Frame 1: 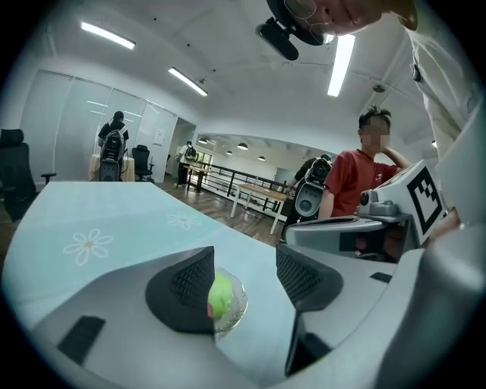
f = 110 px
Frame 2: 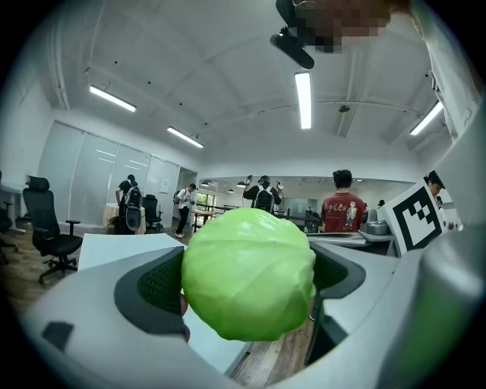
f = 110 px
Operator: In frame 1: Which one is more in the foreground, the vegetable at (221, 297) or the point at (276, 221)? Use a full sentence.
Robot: Comparing the vegetable at (221, 297) with the point at (276, 221), the nearer to the camera is the vegetable at (221, 297).
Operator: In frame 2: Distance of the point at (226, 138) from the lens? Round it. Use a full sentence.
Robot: The range from the camera to the point at (226, 138) is 3.9m.
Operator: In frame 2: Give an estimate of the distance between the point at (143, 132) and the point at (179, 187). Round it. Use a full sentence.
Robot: In the real scene, the point at (143, 132) and the point at (179, 187) are separated by 2.6m, point to point.
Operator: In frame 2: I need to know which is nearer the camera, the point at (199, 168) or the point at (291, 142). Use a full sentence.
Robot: Weighing the point at (199, 168) against the point at (291, 142) for camera distance, the nearer is the point at (291, 142).
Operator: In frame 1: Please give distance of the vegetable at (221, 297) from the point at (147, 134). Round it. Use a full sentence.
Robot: A straight line from the vegetable at (221, 297) to the point at (147, 134) would be 3.7m long.
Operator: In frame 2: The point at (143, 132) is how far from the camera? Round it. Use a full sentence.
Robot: Seen from the camera, the point at (143, 132) lies at a depth of 2.4m.
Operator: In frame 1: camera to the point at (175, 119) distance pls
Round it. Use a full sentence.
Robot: The camera is separated from the point at (175, 119) by 2.8m.
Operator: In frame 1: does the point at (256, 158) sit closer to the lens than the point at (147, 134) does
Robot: nope
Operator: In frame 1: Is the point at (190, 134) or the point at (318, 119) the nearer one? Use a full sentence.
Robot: For the point at (190, 134) versus the point at (318, 119), closer to the camera is the point at (318, 119).
